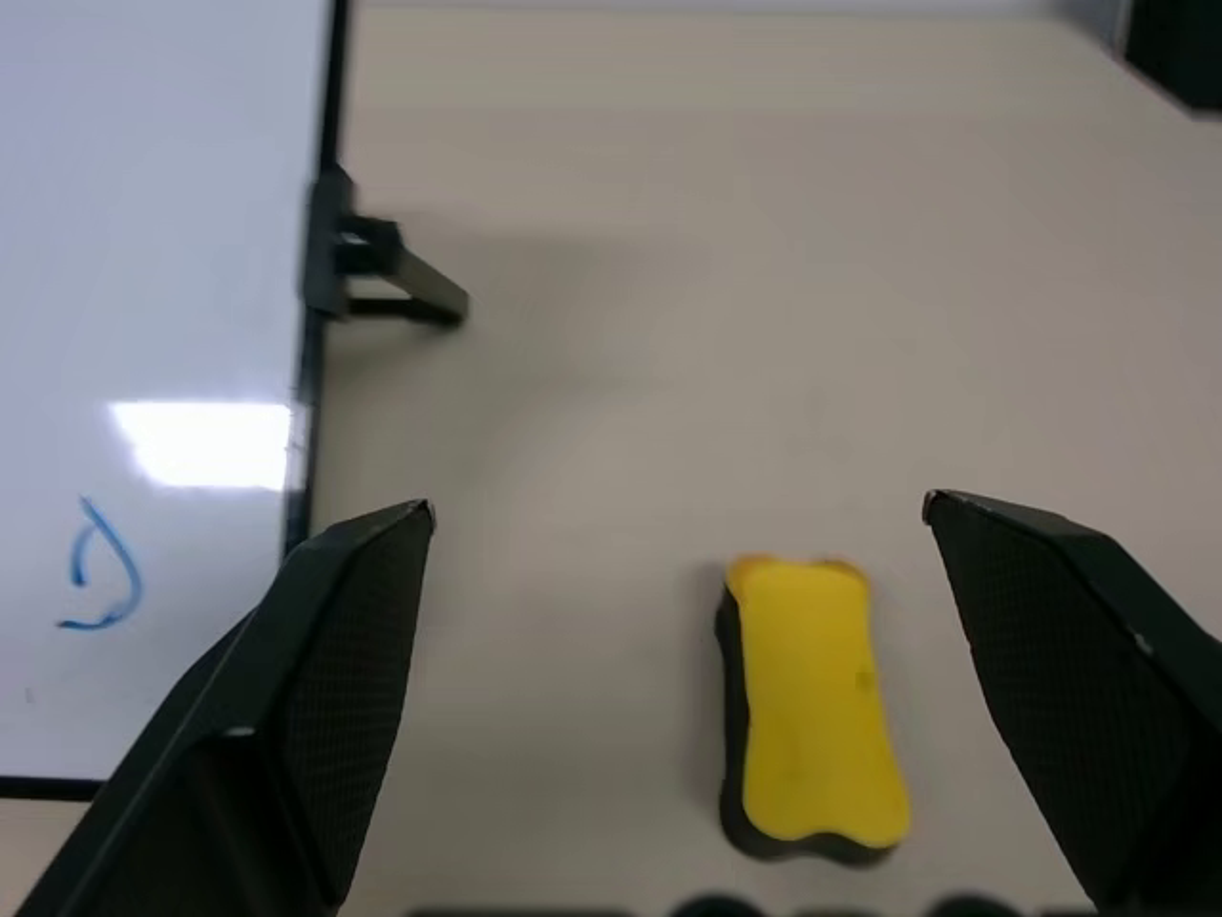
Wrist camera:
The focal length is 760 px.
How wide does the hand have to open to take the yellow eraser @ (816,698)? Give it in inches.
roughly 1.7 inches
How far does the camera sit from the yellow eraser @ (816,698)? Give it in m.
roughly 0.201 meters
